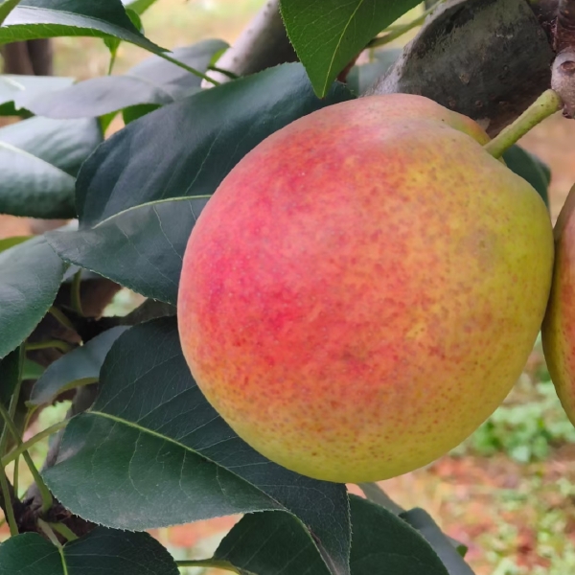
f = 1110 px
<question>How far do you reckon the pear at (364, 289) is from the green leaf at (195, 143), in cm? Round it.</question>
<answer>10 cm</answer>
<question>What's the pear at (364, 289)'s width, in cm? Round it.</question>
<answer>Probably around 7 cm.</answer>
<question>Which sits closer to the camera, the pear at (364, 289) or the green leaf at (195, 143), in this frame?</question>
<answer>Going with the pear.</answer>
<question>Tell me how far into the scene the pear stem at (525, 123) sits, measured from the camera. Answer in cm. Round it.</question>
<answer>Its depth is about 22 cm.</answer>
